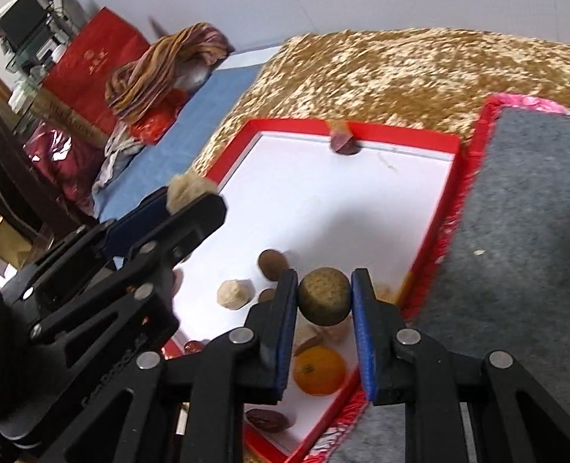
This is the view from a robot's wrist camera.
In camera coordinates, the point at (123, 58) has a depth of 663 millimetres.
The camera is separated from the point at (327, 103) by 337 millimetres.
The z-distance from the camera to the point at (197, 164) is 449 millimetres.
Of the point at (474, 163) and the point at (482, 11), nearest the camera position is the point at (474, 163).
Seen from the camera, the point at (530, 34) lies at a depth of 206 millimetres.
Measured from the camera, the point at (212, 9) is 542 millimetres away.
